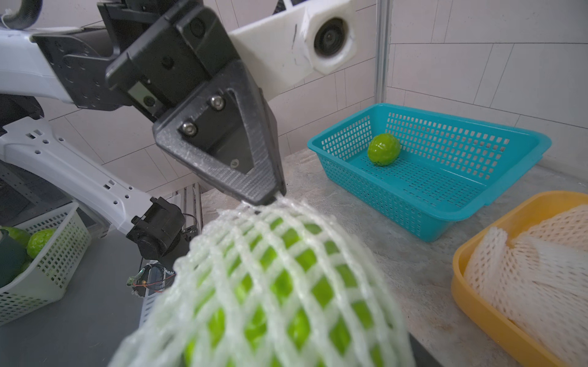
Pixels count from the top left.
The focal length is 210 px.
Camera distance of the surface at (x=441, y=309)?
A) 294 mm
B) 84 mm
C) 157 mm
A) 294 mm
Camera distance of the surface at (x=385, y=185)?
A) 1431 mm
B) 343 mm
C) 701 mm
B) 343 mm
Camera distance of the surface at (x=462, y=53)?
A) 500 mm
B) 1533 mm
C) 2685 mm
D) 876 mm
A) 500 mm
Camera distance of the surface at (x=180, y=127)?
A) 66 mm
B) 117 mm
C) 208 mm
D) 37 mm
B) 117 mm
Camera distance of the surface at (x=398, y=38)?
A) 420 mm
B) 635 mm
B) 635 mm
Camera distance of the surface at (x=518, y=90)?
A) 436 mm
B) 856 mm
A) 436 mm
